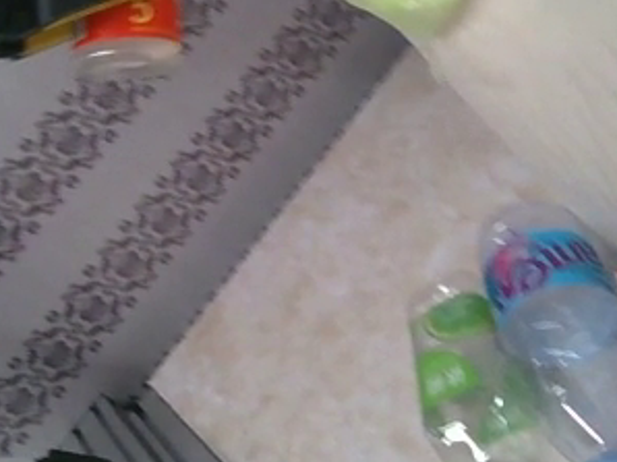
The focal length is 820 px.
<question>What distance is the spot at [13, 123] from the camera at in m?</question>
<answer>0.764 m.</answer>
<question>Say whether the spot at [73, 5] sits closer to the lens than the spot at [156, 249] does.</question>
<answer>Yep.</answer>
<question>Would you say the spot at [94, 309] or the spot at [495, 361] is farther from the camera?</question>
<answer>The spot at [94, 309].</answer>
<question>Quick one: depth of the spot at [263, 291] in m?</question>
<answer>0.787 m.</answer>
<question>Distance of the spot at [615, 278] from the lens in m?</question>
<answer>0.450 m.</answer>
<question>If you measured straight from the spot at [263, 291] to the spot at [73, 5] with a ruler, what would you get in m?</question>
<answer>0.451 m.</answer>
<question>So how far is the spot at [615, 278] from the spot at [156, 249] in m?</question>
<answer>0.531 m.</answer>
